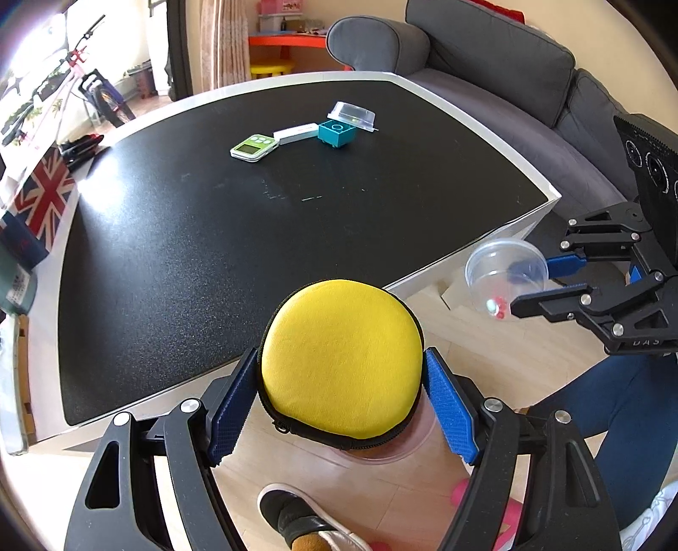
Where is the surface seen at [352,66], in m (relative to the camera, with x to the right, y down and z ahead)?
(0.031, -0.657, 0.567)

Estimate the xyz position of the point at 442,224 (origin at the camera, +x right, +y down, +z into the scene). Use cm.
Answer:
(9.3, -5.9, 22.6)

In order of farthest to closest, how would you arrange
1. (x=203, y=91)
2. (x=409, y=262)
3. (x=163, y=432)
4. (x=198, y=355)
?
(x=203, y=91) > (x=409, y=262) > (x=198, y=355) > (x=163, y=432)

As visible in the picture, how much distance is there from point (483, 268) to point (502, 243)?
0.79 inches

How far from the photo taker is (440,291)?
2.395 feet

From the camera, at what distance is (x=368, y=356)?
0.335ft

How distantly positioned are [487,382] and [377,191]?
0.628m

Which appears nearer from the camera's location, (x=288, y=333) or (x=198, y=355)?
(x=288, y=333)

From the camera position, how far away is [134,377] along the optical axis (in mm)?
127

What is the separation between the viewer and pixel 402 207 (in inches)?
9.04

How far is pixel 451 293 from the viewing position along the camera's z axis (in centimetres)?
68.6

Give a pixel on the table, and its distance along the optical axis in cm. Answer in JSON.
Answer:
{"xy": [254, 237], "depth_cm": 19.3}

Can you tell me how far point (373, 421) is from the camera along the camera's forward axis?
90 millimetres

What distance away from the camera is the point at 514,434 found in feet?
0.180

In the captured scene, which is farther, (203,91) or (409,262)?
(203,91)

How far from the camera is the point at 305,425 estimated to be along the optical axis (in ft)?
0.289

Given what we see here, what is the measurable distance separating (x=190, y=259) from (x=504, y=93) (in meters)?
1.287

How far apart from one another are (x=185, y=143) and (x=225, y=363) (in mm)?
293
